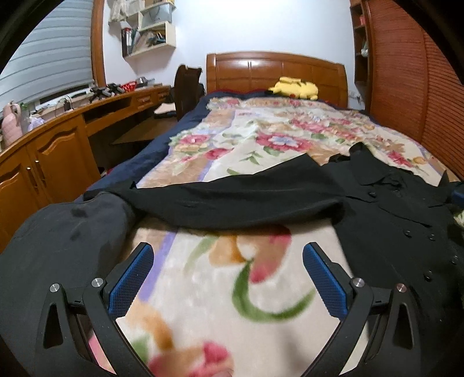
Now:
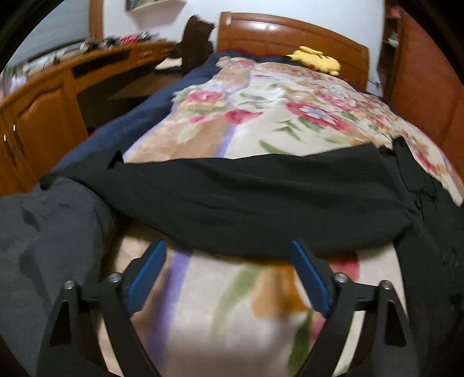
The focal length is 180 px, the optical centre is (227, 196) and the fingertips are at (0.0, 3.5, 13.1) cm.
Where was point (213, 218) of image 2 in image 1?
[190, 212]
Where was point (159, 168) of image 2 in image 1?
[160, 189]
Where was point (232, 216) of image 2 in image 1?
[201, 211]
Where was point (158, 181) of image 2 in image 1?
[159, 196]
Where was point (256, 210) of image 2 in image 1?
[215, 207]
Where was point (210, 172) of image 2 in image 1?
[191, 189]
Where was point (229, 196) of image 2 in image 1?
[200, 201]
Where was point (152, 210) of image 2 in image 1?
[155, 209]
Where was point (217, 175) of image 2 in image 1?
[195, 191]
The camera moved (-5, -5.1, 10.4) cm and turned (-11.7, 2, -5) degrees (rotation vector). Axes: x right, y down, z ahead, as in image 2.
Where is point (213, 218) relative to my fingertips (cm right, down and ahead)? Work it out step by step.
Same point in image 1: (190, 212)
Lens distortion: small
Without the rotation = (190, 212) rotated by (11.7, -2, 5) degrees = (184, 172)
Parallax in y = 172 − 218 = -46 px
Pixels from centre = 172 − 196 = -24 px
Depth = (focal length × move down − pixels from centre × move ahead) ÷ parallax = (180 × (-5.1) − (-24) × 10.4) ÷ (-46) = (-918 − (-249.6)) ÷ (-46) = -668.4 ÷ (-46) = 14.5 cm
Right of the camera = (x − centre x) × depth ÷ focal length = (213 − 227) × 14.5 ÷ 180 = -1.1 cm
Down from the camera = (y − centre y) × depth ÷ focal length = (218 − 196) × 14.5 ÷ 180 = 1.8 cm
From the fingertips = (right, down, depth) − fingertips = (-1.1, 1.8, 14.5) − (0.0, 3.5, 13.1) = (-1.1, -1.7, 1.4) cm
If I closed now, would that point be between the fingertips? no
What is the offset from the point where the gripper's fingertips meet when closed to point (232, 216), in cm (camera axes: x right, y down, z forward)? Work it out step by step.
Same point in image 1: (201, 211)
Lens distortion: small
Without the rotation = (201, 211) rotated by (11.7, -2, 5) degrees = (195, 171)
Parallax in y = 171 − 216 = -45 px
Pixels from centre = 171 − 196 = -25 px
Depth = (focal length × move down − pixels from centre × move ahead) ÷ parallax = (180 × (-5.1) − (-25) × 10.4) ÷ (-45) = (-918 − (-260)) ÷ (-45) = -658 ÷ (-45) = 14.6 cm
Right of the camera = (x − centre x) × depth ÷ focal length = (232 − 227) × 14.6 ÷ 180 = 0.4 cm
Down from the camera = (y − centre y) × depth ÷ focal length = (216 − 196) × 14.6 ÷ 180 = 1.6 cm
From the fingertips = (right, down, depth) − fingertips = (0.4, 1.6, 14.6) − (0.0, 3.5, 13.1) = (0.4, -1.9, 1.5) cm
If I closed now, would that point be between the fingertips? no
